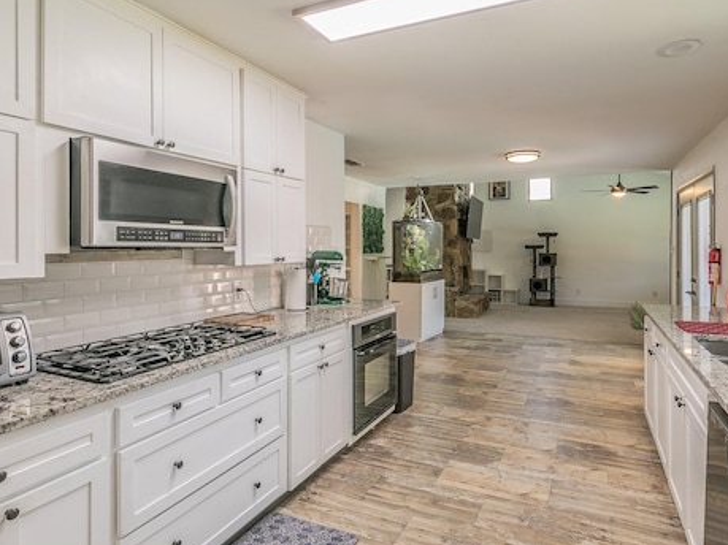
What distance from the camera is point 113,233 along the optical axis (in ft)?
5.91

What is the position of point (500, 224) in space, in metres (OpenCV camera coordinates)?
(3.38, -1.21, 11.04)

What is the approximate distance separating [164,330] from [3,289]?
0.75m

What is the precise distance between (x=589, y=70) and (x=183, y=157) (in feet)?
7.77

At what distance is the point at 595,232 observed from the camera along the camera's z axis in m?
10.2

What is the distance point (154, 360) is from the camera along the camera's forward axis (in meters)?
1.81

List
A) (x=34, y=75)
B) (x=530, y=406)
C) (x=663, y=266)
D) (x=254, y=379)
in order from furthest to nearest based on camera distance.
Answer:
(x=663, y=266) → (x=530, y=406) → (x=254, y=379) → (x=34, y=75)

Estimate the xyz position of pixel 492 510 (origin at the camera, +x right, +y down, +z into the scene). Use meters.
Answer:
(0.66, 1.22, 2.38)

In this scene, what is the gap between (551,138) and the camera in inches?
172

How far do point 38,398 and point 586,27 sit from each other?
2.67 meters

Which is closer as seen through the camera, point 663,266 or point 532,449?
point 532,449

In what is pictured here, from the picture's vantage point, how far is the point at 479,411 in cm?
375

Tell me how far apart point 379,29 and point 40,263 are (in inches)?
68.0

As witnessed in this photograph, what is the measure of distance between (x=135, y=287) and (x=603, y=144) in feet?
15.0

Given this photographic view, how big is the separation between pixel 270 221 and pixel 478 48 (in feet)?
5.11

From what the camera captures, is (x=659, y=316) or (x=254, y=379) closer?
(x=254, y=379)

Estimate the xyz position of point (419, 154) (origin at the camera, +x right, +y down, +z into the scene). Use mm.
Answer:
(653, -1384, 5195)

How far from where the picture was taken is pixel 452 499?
248 cm

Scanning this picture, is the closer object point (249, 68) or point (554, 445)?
point (249, 68)

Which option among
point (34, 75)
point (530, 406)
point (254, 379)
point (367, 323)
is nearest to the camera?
point (34, 75)

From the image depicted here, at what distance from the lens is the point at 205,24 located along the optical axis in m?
2.16

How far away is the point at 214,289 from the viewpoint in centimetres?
283

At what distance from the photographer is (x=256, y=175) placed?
272cm
